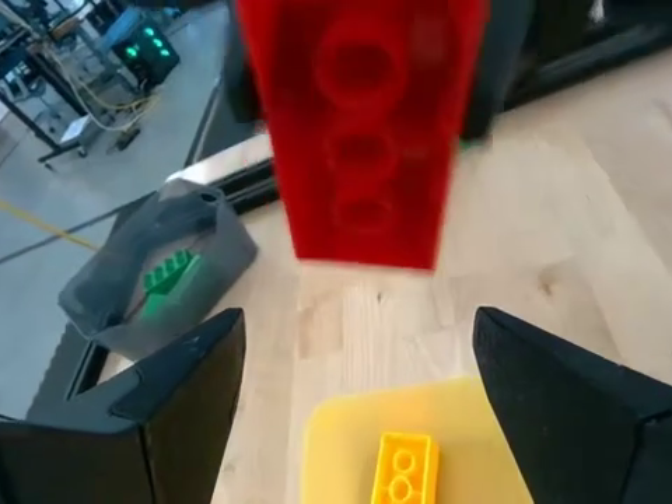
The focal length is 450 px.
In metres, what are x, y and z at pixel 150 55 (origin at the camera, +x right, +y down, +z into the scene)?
(-1.820, -1.926, 4.360)

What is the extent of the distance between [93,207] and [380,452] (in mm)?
3373

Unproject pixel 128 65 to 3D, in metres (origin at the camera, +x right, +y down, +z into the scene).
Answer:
(-2.016, -1.810, 4.299)

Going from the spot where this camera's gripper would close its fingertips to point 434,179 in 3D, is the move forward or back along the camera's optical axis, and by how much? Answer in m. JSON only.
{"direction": "back", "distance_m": 0.030}

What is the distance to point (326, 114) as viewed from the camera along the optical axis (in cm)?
7.2

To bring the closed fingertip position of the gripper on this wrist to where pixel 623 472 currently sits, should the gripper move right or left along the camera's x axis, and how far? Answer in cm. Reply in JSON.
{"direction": "right", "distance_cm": 3.4}

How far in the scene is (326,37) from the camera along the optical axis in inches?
2.50

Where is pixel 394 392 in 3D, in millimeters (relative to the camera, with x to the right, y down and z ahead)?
(32, 79, 255)

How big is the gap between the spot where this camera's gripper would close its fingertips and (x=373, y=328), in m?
0.26

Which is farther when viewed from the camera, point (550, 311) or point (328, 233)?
point (550, 311)

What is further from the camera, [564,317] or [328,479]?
[564,317]

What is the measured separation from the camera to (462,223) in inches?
15.63

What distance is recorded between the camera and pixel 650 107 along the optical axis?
0.39 meters

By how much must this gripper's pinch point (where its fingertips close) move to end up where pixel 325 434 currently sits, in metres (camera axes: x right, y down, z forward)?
(-0.012, 0.088, 0.158)

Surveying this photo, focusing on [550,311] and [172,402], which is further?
[550,311]

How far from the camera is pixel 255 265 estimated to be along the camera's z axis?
0.49m

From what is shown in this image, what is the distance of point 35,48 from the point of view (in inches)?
151.74

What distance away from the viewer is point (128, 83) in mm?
4348

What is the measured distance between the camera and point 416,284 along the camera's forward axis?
37.6 centimetres

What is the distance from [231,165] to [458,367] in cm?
46.2

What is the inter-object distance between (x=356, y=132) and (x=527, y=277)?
0.30 meters

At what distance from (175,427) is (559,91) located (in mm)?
485

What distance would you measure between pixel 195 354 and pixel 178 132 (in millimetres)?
3510

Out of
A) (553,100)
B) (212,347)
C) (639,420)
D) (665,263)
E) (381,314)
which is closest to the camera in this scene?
(639,420)

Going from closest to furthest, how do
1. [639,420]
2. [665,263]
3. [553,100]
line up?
1. [639,420]
2. [665,263]
3. [553,100]

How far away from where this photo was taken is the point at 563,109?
429 millimetres

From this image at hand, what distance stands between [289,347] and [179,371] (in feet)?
1.09
